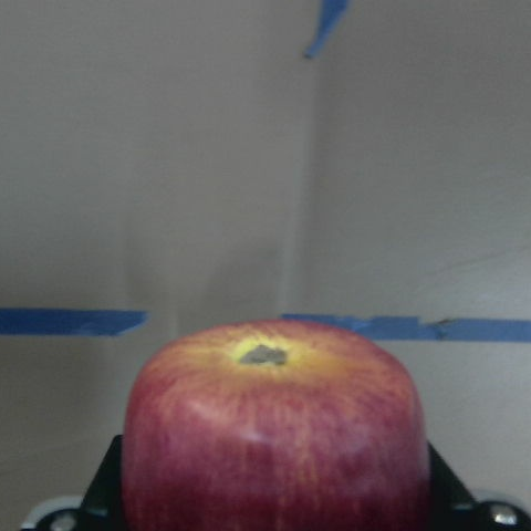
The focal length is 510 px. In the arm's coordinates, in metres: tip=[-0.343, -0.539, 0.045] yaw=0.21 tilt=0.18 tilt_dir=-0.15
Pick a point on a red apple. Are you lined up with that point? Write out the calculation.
Red apple: at (264, 425)
Where the gripper would land: (265, 451)
Error right in the image ≈ -0.005 m
Error up in the image ≈ 0.019 m
Image right, in the arm's axes = (cos(yaw), sin(yaw)) = (cos(0.21), sin(0.21)) = (0.978, 0.208)
Image up, in the arm's axes = (-sin(yaw), cos(yaw)) = (-0.208, 0.978)
Move = error right · image right + error up · image up = -0.005 · (0.978, 0.208) + 0.019 · (-0.208, 0.978) = (-0.009, 0.018) m
New position = tip + move = (-0.343, -0.539) + (-0.009, 0.018) = (-0.352, -0.521) m
Length of the move = √((-0.009)² + 0.018²) = 0.02012 m
Lined up (within 0.02 m)? 0.02012 ≥ 0.02, so no
